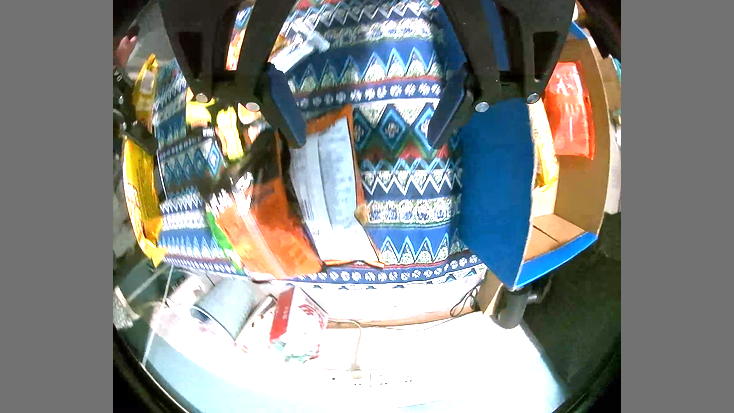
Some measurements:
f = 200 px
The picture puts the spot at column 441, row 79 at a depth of 0.165 m.
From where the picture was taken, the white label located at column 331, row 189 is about 0.166 m away.
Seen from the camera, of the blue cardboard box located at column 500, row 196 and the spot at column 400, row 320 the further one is the spot at column 400, row 320.
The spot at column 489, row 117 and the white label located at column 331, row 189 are 0.149 m apart.
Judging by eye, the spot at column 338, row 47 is 0.169 m from the camera.
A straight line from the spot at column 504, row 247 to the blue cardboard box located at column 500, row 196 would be 0.043 m long.
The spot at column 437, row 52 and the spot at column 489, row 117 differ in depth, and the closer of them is the spot at column 489, row 117.
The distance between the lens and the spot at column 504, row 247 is 0.128 m.
